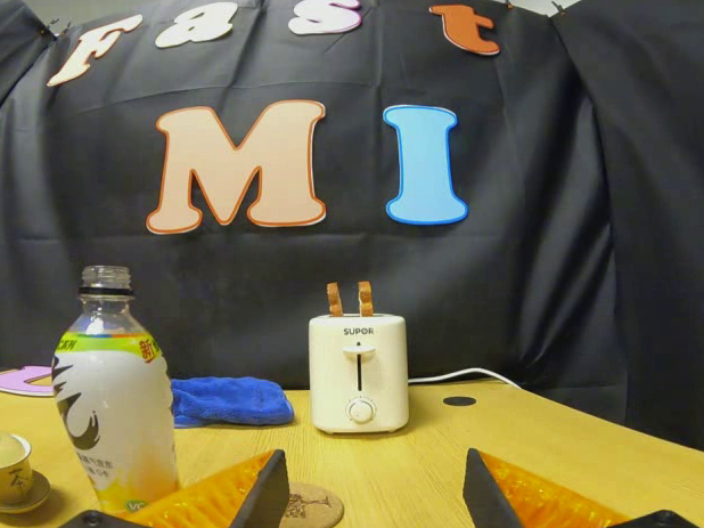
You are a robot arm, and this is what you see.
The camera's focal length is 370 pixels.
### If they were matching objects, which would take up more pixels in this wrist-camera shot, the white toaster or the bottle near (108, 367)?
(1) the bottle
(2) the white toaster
(1) the bottle

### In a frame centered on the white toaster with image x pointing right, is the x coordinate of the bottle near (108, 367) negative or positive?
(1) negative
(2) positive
(1) negative

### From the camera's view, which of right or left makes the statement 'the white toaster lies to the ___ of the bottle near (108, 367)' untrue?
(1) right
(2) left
(2) left

